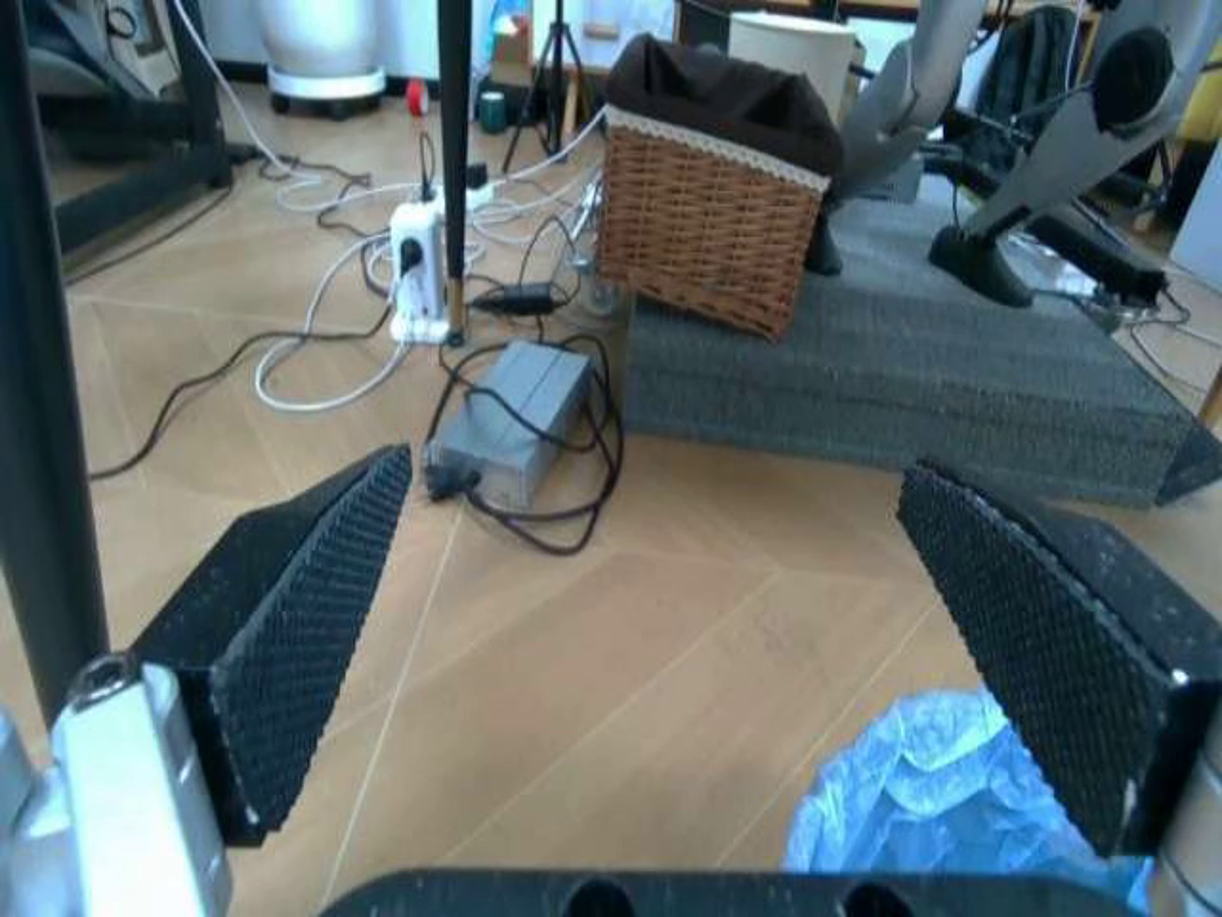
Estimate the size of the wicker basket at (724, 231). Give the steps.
Physical size ≈ 27.3 cm
Opposite edges: (605, 192), (802, 258)
Size in pixels = √((802 − 605)² + (258 − 192)²) = 208 px
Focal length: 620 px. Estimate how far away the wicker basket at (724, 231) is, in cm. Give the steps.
Distance = focal length × physical size ÷ size in pixels = 620 × 27.3 ÷ 208 = 81.4 cm
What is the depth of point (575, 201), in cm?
159.9
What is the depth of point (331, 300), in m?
1.132
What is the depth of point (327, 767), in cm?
52.4
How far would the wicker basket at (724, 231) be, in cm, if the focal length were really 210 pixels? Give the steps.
Distance = focal length × physical size ÷ size in pixels = 210 × 27.3 ÷ 208 = 27.6 cm
